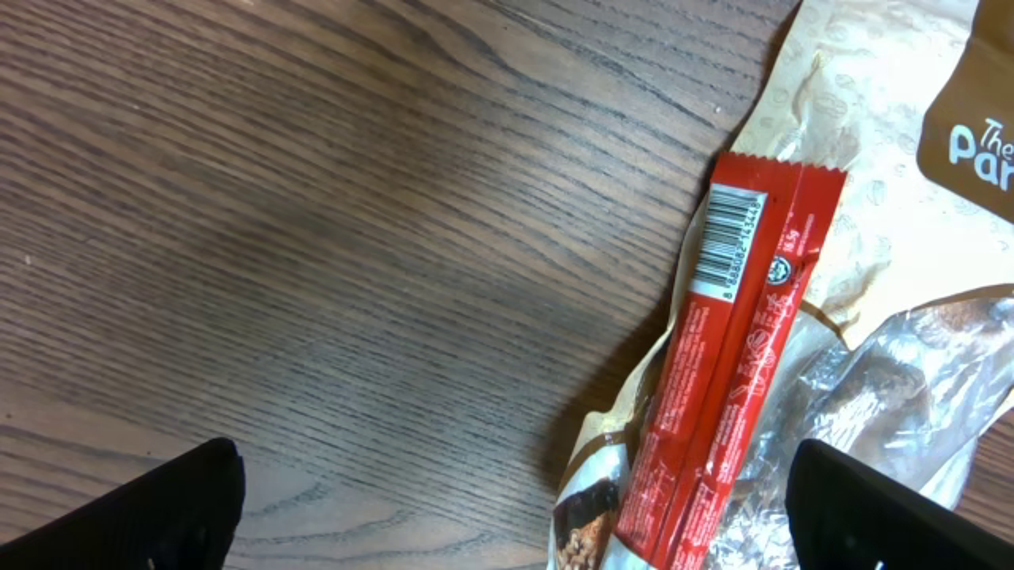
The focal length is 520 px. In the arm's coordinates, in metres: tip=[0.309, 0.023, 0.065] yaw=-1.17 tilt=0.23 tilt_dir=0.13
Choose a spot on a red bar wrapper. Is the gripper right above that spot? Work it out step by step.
Red bar wrapper: pixel (772, 198)
Going straight down, the gripper lands at: (491, 336)
Error right in the picture ≈ 0.077 m
Error up in the picture ≈ 0.047 m
Picture right, in the arm's axes = (cos(yaw), sin(yaw)) = (cos(-1.17), sin(-1.17)) = (0.390, -0.921)
Picture up, in the arm's axes = (-sin(yaw), cos(yaw)) = (0.921, 0.390)
Move = error right × picture right + error up × picture up = 0.077 × (0.390, -0.921) + 0.047 × (0.921, 0.390) = (0.073, -0.053) m
Goal = tip + move = (0.309, 0.023) + (0.073, -0.053) = (0.382, -0.030) m
Distance to move = √(0.073² + (-0.053)²) = 0.090 m
Lined up (within 0.02 m)? 0.090 ≥ 0.02, so no
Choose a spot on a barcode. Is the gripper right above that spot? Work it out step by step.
Barcode: pixel (734, 203)
Going straight down, the gripper lands at: (491, 336)
Error right in the picture ≈ 0.069 m
Error up in the picture ≈ 0.045 m
Picture right, in the arm's axes = (cos(yaw), sin(yaw)) = (cos(-1.17), sin(-1.17)) = (0.390, -0.921)
Picture up, in the arm's axes = (-sin(yaw), cos(yaw)) = (0.921, 0.390)
Move = error right × picture right + error up × picture up = 0.069 × (0.390, -0.921) + 0.045 × (0.921, 0.390) = (0.068, -0.046) m
Goal = tip + move = (0.309, 0.023) + (0.068, -0.046) = (0.377, -0.023) m
Distance to move = √(0.068² + (-0.046)²) = 0.082 m
Lined up (within 0.02 m)? 0.082 ≥ 0.02, so no
